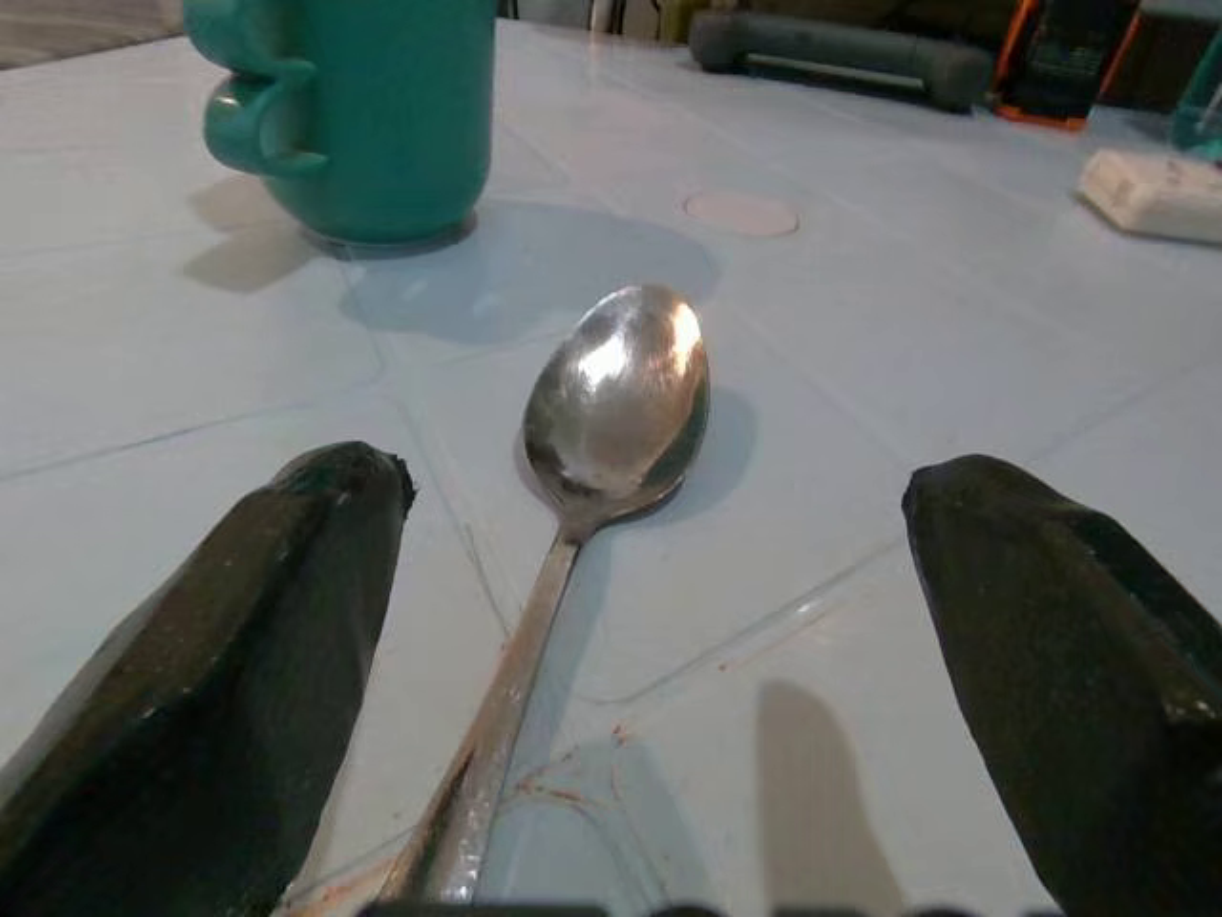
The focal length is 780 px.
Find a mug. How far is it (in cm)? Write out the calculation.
Location: (354, 104)
Edge pixels: (205, 122), (489, 122)
Span in the image = 489 - 205 = 284 px
Real span ≈ 8.3 cm
Depth = focal length * real span / span in the image = 780 * 8.3 / 284 = 22.8 cm
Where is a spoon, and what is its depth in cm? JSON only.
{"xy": [617, 409], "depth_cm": 16.4}
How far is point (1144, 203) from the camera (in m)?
0.351
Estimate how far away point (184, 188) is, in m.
0.283
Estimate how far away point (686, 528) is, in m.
0.165
